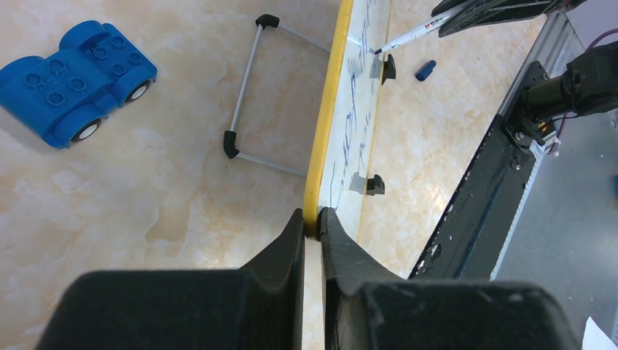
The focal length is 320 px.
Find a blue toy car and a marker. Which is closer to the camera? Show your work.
Blue toy car: at (63, 90), depth ≈ 20.8 cm
Marker: at (434, 23), depth ≈ 25.9 cm
Comparison: 20.8 < 25.9
Closer: blue toy car
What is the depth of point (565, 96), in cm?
48.6
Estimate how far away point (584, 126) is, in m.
0.657
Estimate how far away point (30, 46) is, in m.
0.233
